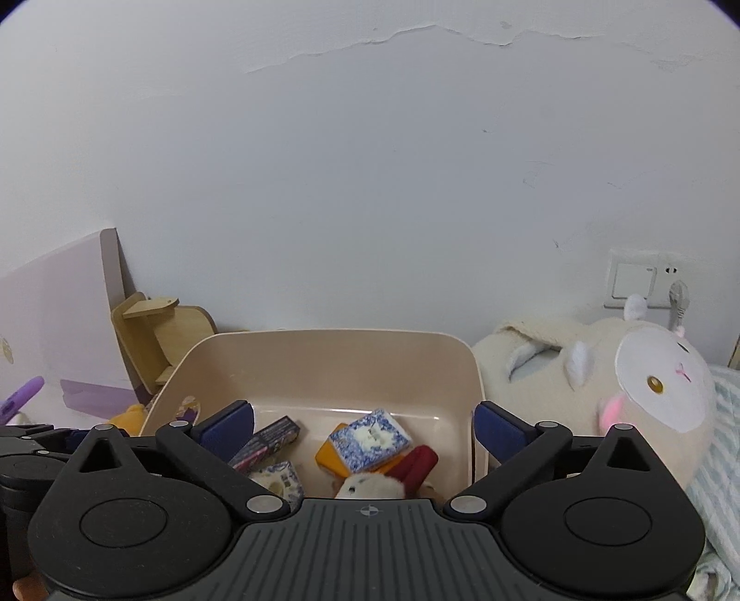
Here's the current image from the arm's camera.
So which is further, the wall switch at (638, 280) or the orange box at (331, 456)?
the wall switch

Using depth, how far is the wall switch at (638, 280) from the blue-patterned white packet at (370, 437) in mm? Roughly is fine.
445 mm

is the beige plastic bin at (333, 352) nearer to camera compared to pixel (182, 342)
yep

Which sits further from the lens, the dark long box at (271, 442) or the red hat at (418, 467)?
the dark long box

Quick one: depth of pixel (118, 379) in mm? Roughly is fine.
536 mm

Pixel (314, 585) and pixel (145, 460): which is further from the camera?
pixel (145, 460)

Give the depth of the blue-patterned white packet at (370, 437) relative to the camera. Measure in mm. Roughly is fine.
306 mm

